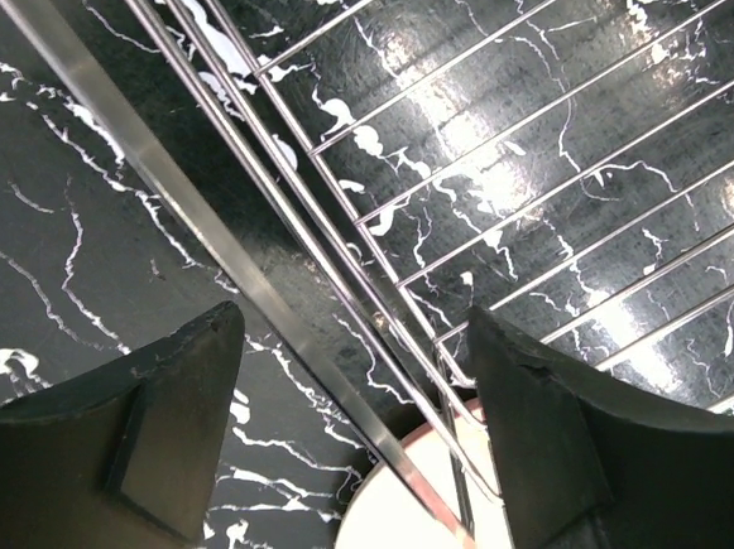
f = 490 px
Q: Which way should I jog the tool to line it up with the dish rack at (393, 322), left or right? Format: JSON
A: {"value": "right"}
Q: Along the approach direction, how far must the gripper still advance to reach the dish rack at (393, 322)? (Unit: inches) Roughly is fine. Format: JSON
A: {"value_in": 1}
